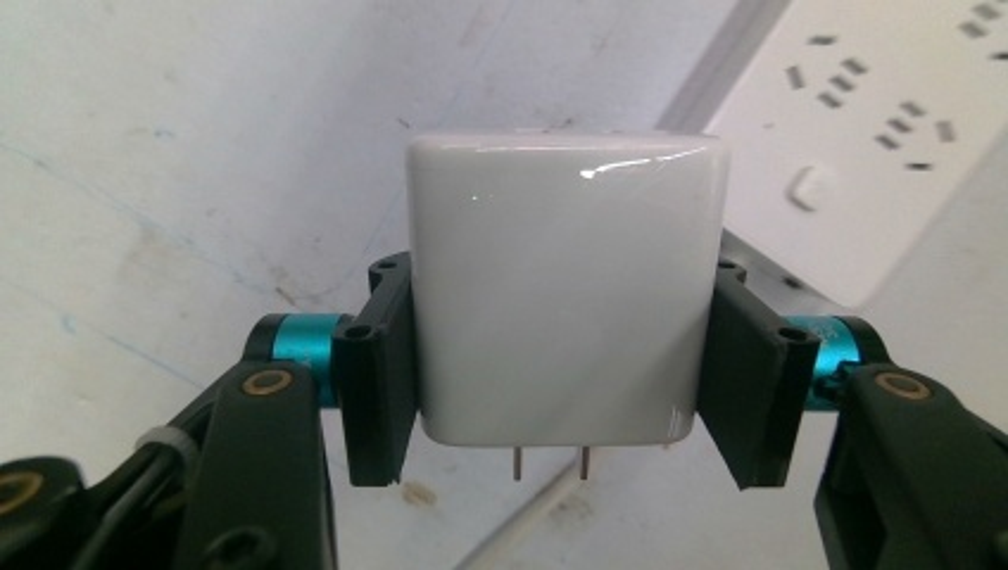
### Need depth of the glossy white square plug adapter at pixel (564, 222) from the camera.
Somewhere near 8.3 cm.

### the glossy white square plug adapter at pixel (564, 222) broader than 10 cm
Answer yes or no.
no

